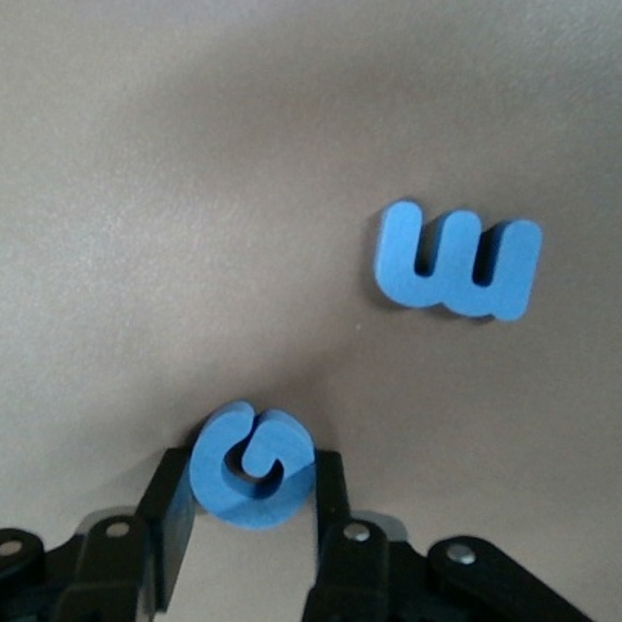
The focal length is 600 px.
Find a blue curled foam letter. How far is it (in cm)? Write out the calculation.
Position in the image: (248, 504)
Endpoints: (237, 526), (267, 410)
Size in the image = sqrt((267 - 237)^2 + (526 - 410)^2) = 120 px
Physical size ≈ 3.0 cm
Distance = focal length * physical size / size in the image = 600 * 3.0 / 120 = 15.0 cm
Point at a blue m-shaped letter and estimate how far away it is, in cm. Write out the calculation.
Position in the image: (493, 289)
Endpoints: (376, 249), (533, 273)
Size in the image = sqrt((533 - 376)^2 + (273 - 249)^2) = 159 px
Physical size ≈ 3.7 cm
Distance = focal length * physical size / size in the image = 600 * 3.7 / 159 = 14.0 cm
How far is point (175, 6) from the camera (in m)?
0.14
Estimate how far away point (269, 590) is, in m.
0.16
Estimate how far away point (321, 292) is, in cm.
15.0
